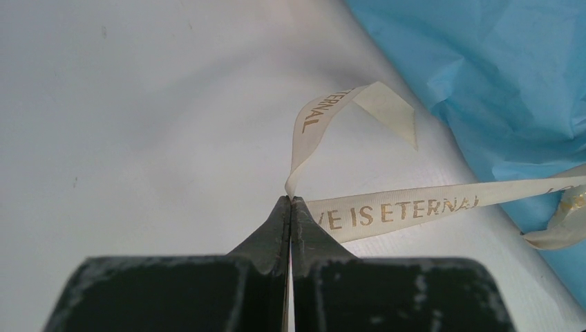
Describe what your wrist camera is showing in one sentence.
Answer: A dark gripper is at a cream ribbon printed with capital letters, above a white surface with crinkled blue material on the right.
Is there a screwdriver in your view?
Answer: No, there is no screwdriver in view.
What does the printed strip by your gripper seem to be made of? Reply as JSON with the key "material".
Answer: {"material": "fabric"}
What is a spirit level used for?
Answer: A spirit level is used to check whether a surface is perfectly horizontal or vertical.
I need to know which is nearer the camera, the point @ (497, 76) or the surface at (190, 36).
Answer: The point @ (497, 76).
